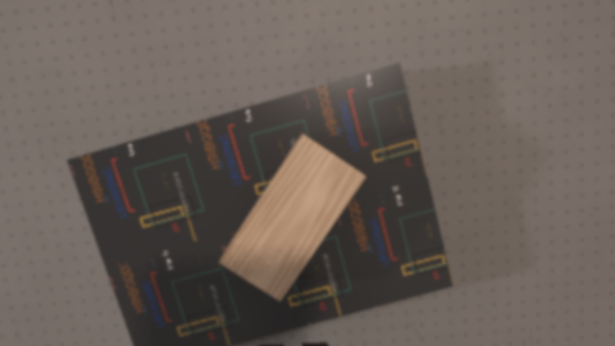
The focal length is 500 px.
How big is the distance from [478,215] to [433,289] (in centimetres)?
5.8

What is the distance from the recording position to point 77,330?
0.296 meters

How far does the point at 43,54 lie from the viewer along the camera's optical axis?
0.281 m

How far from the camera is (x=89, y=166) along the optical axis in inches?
10.04

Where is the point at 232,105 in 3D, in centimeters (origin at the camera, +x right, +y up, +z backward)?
(-4.3, 3.7, -28.6)

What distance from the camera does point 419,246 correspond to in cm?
26.3

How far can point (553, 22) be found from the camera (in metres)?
0.287

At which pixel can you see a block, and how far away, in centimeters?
(291, 217), 22.8 centimeters

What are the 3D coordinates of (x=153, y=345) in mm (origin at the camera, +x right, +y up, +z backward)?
(-84, -95, -264)

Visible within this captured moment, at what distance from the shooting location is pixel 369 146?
10.15 inches

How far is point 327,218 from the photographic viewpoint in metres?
0.228

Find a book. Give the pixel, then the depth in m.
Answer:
(214,184), 0.257 m

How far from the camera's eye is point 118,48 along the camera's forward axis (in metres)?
0.282
